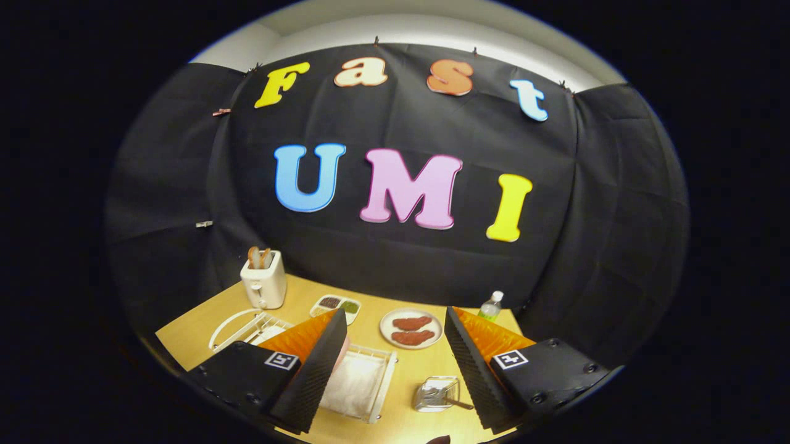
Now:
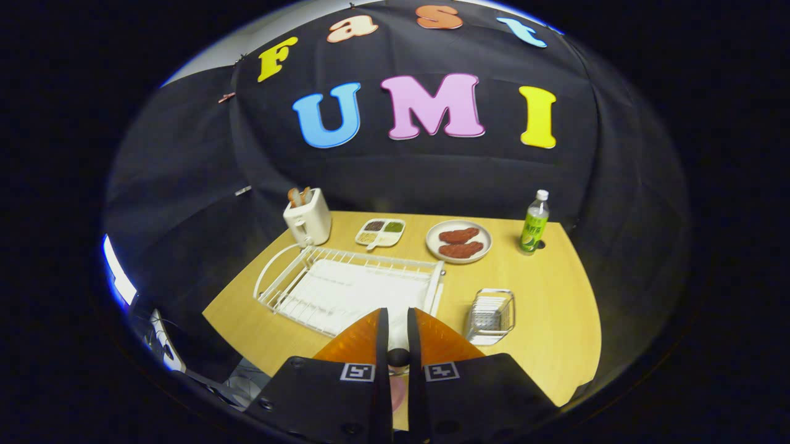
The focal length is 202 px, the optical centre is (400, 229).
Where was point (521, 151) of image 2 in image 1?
[484, 244]
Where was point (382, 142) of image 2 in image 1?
[352, 219]
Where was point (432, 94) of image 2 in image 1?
[412, 176]
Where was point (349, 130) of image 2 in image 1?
[322, 198]
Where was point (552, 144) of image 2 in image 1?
[515, 237]
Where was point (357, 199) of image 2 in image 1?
[314, 268]
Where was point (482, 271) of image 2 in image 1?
[431, 356]
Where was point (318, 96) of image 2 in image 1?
[302, 149]
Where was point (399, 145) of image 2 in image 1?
[368, 226]
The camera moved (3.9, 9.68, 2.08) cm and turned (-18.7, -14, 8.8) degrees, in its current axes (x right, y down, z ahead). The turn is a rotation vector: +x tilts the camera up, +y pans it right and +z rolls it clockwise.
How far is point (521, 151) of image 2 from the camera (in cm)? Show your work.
Same point in image 1: (484, 244)
Lens distortion: too large to triangulate
Depth by eye ≈ 56.7 cm
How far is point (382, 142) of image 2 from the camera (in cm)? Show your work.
Same point in image 1: (352, 219)
Lens distortion: too large to triangulate
Depth by eye ≈ 65.8 cm
